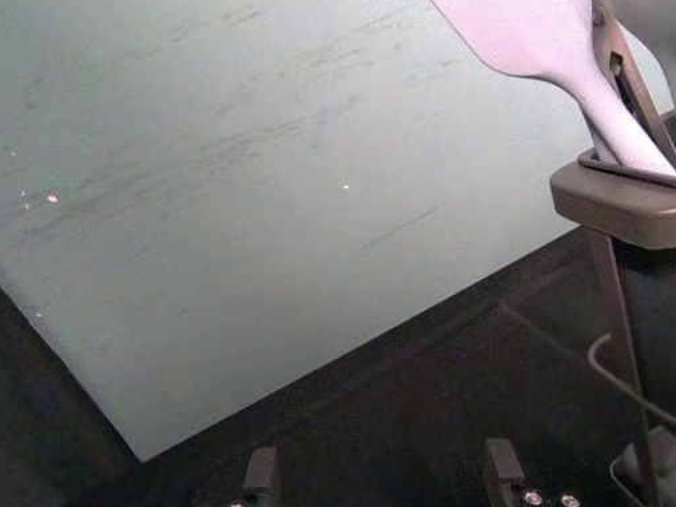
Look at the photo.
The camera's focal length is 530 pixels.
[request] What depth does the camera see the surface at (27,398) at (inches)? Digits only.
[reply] 23.9
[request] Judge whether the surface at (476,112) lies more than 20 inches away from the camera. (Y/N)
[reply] Y
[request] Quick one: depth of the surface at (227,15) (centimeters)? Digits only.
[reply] 60.2
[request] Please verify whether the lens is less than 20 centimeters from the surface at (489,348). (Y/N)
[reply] N
